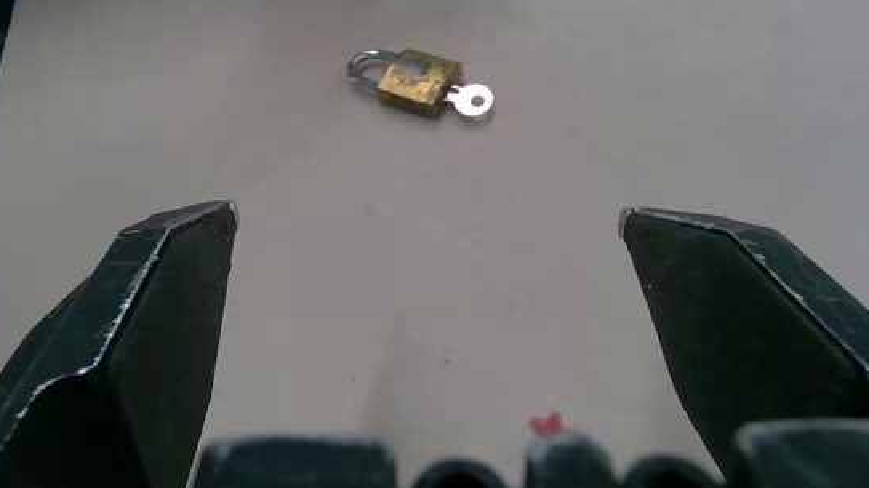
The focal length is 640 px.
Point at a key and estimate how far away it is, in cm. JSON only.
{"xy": [471, 100], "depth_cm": 22.4}
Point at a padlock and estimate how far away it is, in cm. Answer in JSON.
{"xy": [413, 79], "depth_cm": 22.4}
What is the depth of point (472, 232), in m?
0.19
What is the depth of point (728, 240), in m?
0.07
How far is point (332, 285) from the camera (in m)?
0.18
